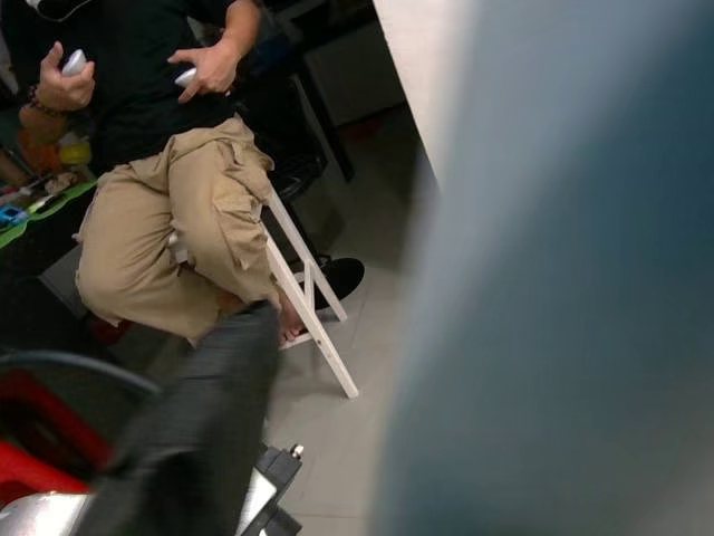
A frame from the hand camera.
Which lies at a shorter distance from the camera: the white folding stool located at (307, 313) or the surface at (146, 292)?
The surface at (146, 292)

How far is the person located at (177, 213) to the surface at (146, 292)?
7.9 in

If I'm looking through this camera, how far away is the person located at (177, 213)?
38.3 in

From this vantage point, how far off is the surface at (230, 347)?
3.2 in

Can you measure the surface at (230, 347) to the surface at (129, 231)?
41.9 in

